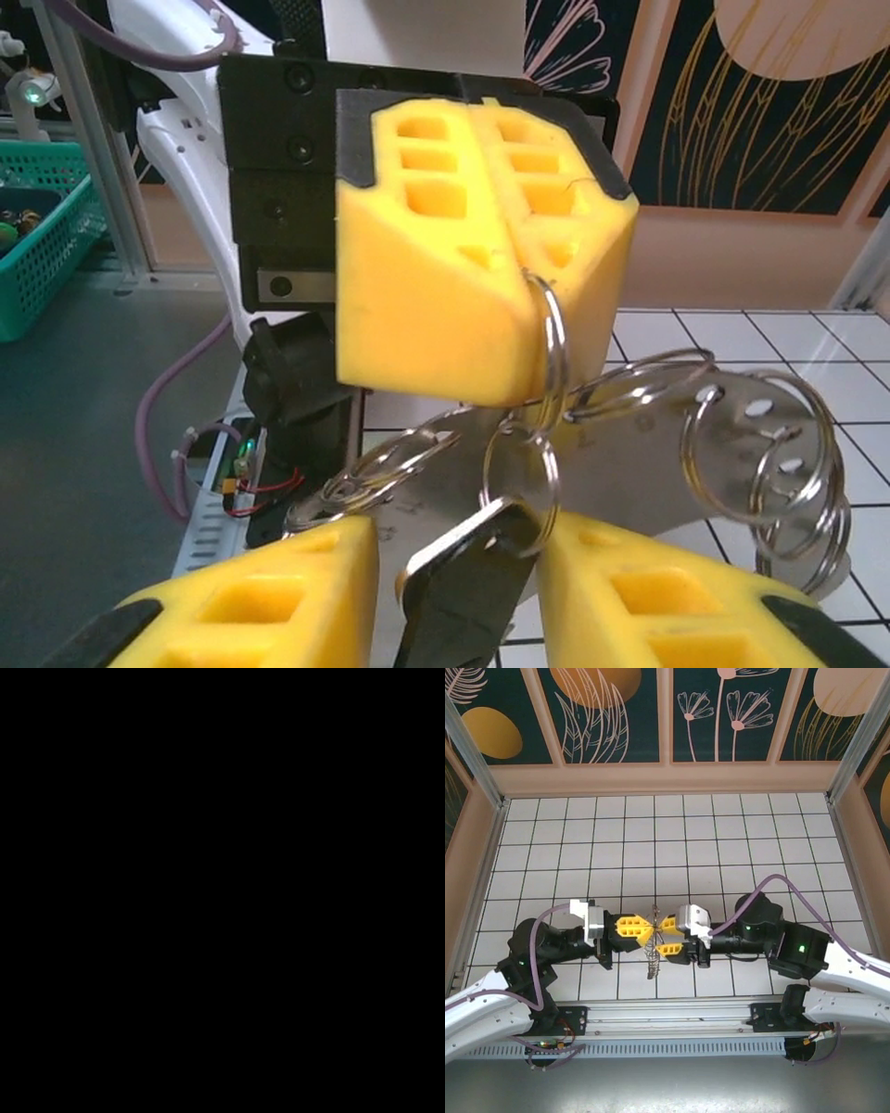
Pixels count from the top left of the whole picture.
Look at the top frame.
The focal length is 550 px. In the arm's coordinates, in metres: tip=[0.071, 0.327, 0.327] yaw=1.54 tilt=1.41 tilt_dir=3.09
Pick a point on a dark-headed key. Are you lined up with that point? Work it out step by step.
Dark-headed key: at (459, 606)
Where the gripper would land, going straight down: (456, 542)
Error right in the picture ≈ 0.001 m
Error up in the picture ≈ -0.011 m
Picture right, in the arm's axes = (cos(yaw), sin(yaw)) = (cos(1.54), sin(1.54)) = (0.031, 1.000)
Picture up, in the arm's axes = (-sin(yaw), cos(yaw)) = (-1.000, 0.031)
Move = error right · picture right + error up · picture up = 0.001 · (0.031, 1.000) + (-0.011) · (-1.000, 0.031) = (0.011, 0.001) m
Goal = tip + move = (0.071, 0.327) + (0.011, 0.001) = (0.082, 0.328) m
Length of the move = √(0.011² + 0.001²) = 0.011 m
Lined up (within 0.02 m)? 0.011 < 0.02, so yes
